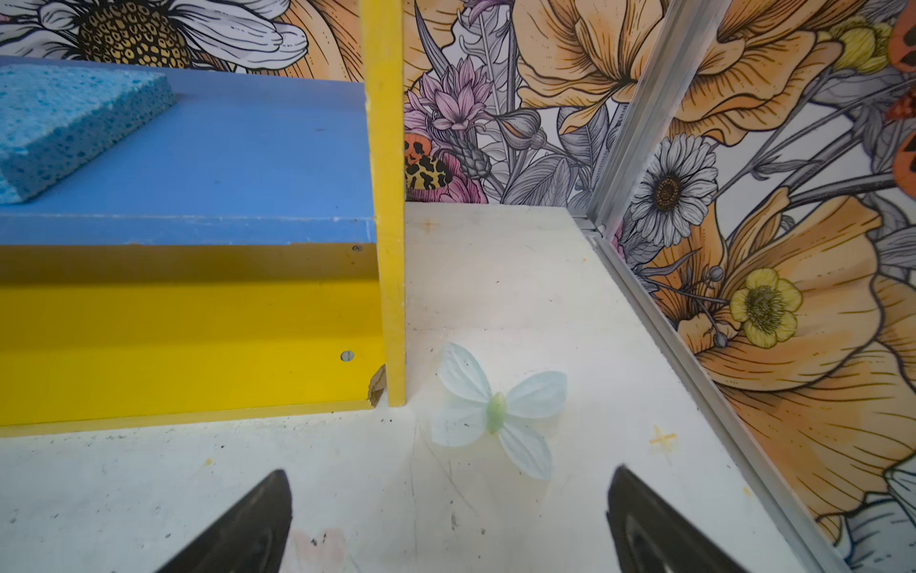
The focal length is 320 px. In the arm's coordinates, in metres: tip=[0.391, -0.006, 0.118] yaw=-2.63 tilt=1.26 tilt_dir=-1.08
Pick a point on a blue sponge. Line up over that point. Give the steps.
Blue sponge: pixel (68, 110)
Going straight down, the gripper lands at: (428, 562)
Offset right in the image ≈ -0.167 m
Offset up in the image ≈ 0.122 m
Image right, in the arm's axes = (cos(yaw), sin(yaw)) = (cos(-2.63), sin(-2.63)) = (-0.872, -0.490)
Image up, in the arm's axes = (-sin(yaw), cos(yaw)) = (0.490, -0.872)
Move = offset right * image right + offset up * image up = -0.167 * (-0.872, -0.490) + 0.122 * (0.490, -0.872) = (0.205, -0.025) m
New position = tip + move = (0.391, -0.006) + (0.205, -0.025) = (0.596, -0.031) m
Length of the move = sqrt(0.205^2 + (-0.025)^2) = 0.207 m
Lined up already (within 0.02 m)? 0.207 >= 0.02, so no
